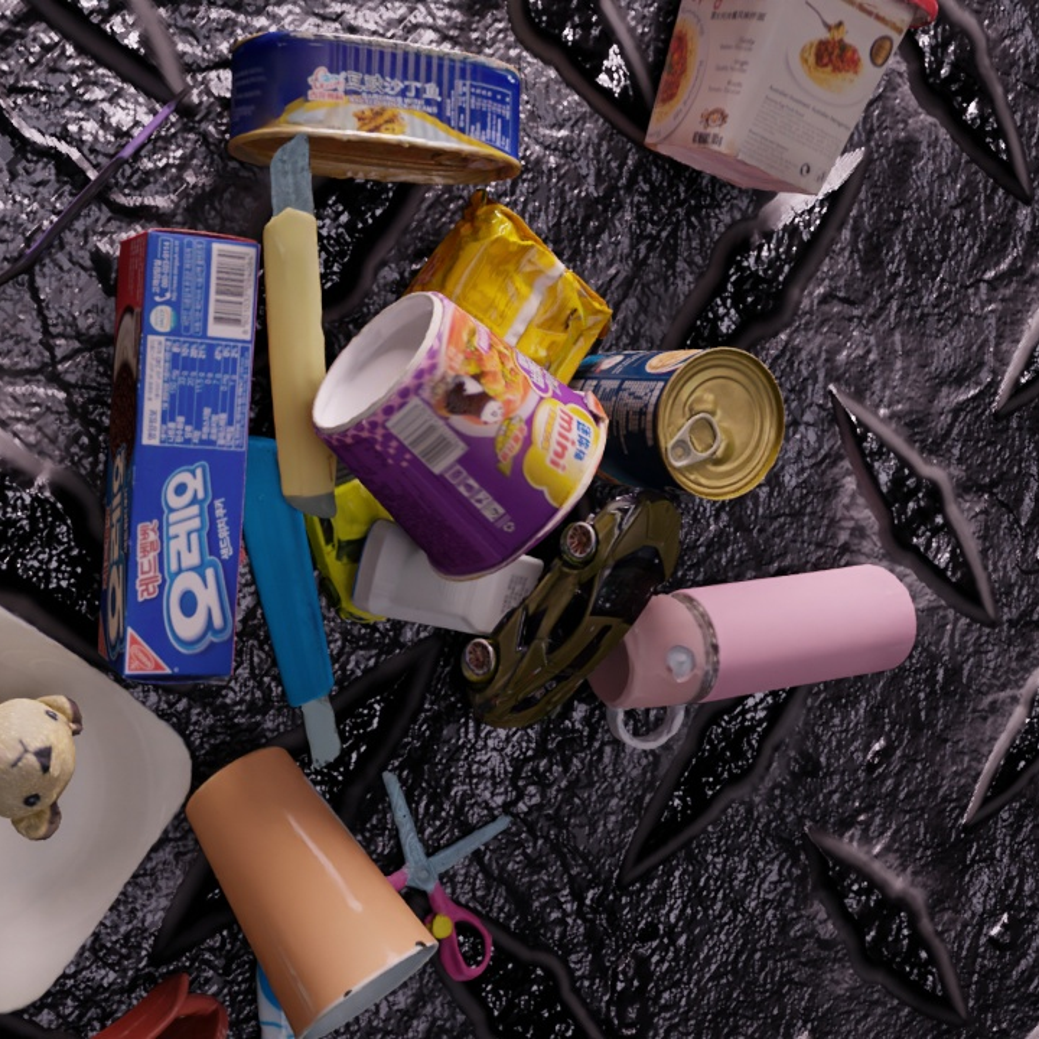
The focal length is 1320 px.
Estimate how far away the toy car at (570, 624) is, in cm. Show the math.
Edge pixels: (664, 496), (479, 720)
True span across the view ≈ 15.2 cm
Span in the image = √((664 - 479)² + (720 - 496)²) = 291 px
Depth = focal length × true span / span in the image = 1320 × 15.2 / 291 = 68.9 cm
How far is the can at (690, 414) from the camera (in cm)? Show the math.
Edge pixels: (569, 383), (777, 383)
True span across the view ≈ 11.0 cm
Span in the image = 777 - 569 = 208 px
Depth = focal length × true span / span in the image = 1320 × 11.0 / 208 = 69.8 cm
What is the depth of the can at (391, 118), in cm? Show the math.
Edge pixels: (231, 97), (520, 120)
True span across the view ≈ 14.0 cm
Span in the image = √((520 - 231)² + (120 - 97)²) = 290 px
Depth = focal length × true span / span in the image = 1320 × 14.0 / 290 = 63.7 cm
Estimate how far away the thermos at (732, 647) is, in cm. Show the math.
Edge pixels: (593, 692), (906, 587)
True span across the view ≈ 19.2 cm
Span in the image = √((906 - 593)² + (692 - 587)²) = 330 px
Depth = focal length × true span / span in the image = 1320 × 19.2 / 330 = 76.8 cm
